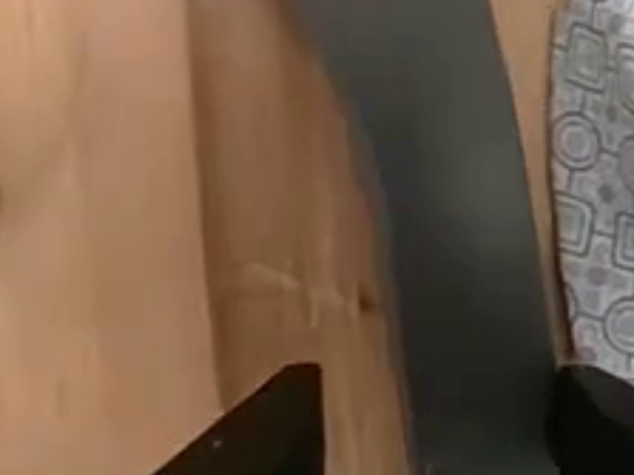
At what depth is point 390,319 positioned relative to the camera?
0.368 ft

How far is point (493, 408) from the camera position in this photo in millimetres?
109

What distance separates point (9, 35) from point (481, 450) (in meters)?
0.08

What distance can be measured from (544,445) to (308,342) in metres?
0.03

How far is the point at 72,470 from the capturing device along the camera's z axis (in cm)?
12.1

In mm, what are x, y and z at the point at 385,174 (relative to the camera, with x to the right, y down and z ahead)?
(8, -7, 107)

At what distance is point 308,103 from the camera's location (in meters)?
0.12

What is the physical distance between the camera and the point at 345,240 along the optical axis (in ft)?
0.39

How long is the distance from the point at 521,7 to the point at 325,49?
0.085 feet

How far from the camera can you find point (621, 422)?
0.284ft

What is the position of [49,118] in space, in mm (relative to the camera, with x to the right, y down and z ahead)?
(-33, -15, 116)

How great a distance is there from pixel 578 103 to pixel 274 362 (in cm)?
5.0

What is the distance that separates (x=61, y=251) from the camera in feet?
0.39

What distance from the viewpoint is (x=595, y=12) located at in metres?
0.11

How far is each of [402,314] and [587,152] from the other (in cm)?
3.0

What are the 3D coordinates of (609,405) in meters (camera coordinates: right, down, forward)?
(0.029, 0.017, 0.091)

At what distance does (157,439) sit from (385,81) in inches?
2.17

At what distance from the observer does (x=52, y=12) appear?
0.11m
